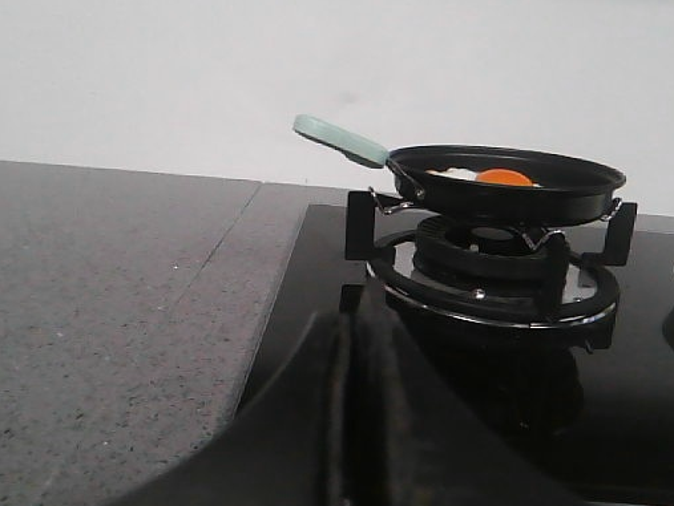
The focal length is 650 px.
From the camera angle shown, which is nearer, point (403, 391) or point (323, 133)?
point (403, 391)

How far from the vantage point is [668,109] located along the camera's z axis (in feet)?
2.31

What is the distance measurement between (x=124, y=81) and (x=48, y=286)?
363 millimetres

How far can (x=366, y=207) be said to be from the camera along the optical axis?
0.45 meters

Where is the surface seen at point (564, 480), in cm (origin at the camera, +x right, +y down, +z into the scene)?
(9.3, 9.3, 27.2)

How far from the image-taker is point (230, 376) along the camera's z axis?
0.34 meters

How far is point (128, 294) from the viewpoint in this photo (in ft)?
1.41

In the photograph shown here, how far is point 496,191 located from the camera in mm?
381

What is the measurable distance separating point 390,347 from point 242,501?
0.05 metres

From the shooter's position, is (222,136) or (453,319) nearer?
(453,319)

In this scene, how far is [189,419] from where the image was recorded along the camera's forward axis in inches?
11.86

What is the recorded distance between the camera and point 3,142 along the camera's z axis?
75.6cm

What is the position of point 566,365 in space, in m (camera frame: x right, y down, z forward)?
(0.128, 0.062, 0.364)

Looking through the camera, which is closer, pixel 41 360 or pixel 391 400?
pixel 391 400

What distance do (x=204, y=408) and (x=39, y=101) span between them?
0.56 m

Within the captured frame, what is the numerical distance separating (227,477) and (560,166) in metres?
0.49

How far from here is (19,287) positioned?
42.7cm
